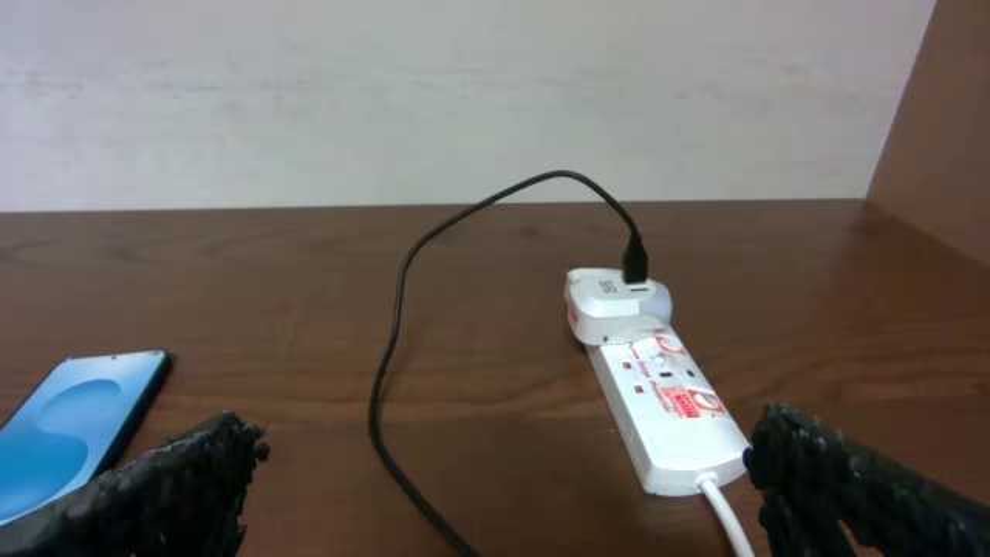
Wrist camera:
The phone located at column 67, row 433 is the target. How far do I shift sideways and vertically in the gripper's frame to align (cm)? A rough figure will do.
25 centimetres left, then 13 centimetres down.

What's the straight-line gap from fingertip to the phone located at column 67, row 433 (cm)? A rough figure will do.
32 centimetres.

